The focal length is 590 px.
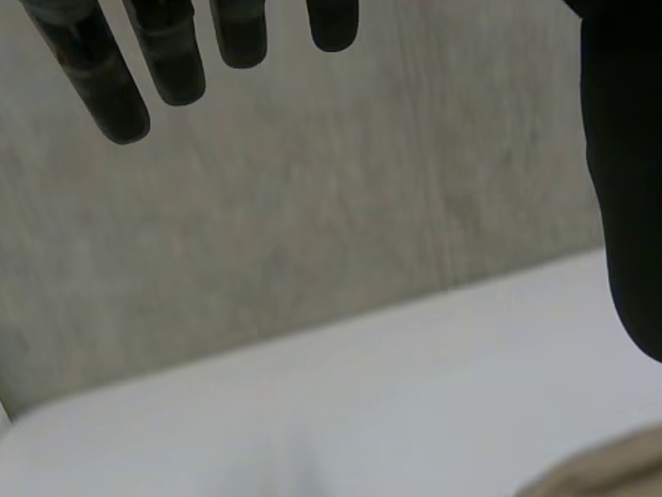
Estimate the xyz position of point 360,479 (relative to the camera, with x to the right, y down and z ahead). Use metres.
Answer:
(0.024, 0.188, 0.464)

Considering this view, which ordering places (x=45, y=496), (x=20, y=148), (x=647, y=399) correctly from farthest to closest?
1. (x=20, y=148)
2. (x=45, y=496)
3. (x=647, y=399)

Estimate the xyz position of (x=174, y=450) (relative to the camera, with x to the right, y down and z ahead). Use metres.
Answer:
(-0.149, 0.193, 0.556)

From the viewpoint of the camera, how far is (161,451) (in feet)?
1.83

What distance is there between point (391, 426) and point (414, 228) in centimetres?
27.5

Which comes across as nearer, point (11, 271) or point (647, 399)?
point (647, 399)

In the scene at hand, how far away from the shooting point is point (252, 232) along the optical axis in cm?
68.7

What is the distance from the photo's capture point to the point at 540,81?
2.264ft

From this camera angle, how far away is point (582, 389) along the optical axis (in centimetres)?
49.3

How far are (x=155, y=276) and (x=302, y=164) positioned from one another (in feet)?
0.70

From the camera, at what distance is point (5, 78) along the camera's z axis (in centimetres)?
61.1

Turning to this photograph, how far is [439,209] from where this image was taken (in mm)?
713

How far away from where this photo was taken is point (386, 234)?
71.2 centimetres

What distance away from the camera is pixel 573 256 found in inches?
29.67

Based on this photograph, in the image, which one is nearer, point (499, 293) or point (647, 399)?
point (647, 399)

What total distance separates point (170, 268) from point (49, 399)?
217mm

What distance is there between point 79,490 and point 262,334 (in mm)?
265

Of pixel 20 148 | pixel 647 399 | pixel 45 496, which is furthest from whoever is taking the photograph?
pixel 20 148

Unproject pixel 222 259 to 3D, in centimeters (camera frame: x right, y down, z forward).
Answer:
(-12.7, 1.4, 69.0)

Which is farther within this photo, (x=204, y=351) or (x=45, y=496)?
(x=204, y=351)

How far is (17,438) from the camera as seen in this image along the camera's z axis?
63.6 centimetres

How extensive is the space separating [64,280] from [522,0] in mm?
609

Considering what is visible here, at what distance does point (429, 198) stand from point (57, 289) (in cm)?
44.4
